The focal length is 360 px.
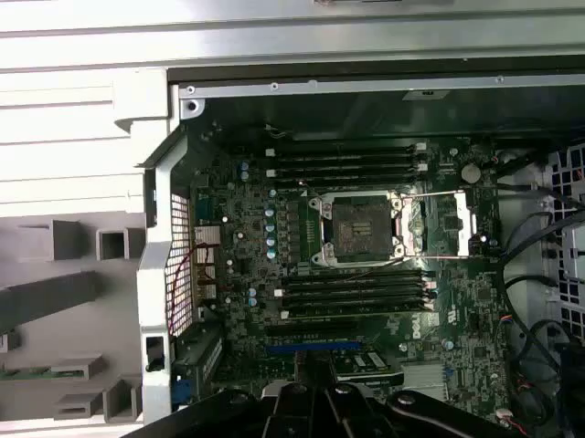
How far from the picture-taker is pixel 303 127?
0.32 m

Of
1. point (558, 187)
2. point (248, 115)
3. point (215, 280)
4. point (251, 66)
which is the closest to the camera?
point (251, 66)

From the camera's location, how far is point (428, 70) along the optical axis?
21.7 centimetres

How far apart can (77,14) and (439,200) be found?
429mm

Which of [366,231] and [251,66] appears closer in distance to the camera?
[251,66]

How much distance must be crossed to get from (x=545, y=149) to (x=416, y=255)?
181 mm

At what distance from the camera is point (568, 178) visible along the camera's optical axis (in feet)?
1.17

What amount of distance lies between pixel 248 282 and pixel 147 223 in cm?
15.3

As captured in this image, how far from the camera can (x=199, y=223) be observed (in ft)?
1.15

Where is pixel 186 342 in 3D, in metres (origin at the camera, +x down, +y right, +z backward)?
(0.095, -0.084, -0.290)

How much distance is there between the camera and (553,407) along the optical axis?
354mm

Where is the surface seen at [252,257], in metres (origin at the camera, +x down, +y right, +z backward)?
(0.034, -0.038, -0.362)

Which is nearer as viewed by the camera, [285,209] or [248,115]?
[248,115]

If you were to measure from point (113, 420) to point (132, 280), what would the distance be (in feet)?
0.43

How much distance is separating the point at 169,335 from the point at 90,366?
0.655ft

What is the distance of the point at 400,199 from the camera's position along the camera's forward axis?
0.36 metres

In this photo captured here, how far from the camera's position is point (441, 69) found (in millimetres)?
217

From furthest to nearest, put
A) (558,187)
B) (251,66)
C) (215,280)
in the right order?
(558,187)
(215,280)
(251,66)

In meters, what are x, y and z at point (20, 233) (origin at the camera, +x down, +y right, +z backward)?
(0.010, -0.280, -0.370)

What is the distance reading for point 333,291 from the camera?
361 mm

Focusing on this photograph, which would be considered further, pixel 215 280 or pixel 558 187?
pixel 558 187

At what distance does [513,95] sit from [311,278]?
226 millimetres

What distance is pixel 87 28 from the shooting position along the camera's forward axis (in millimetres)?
383
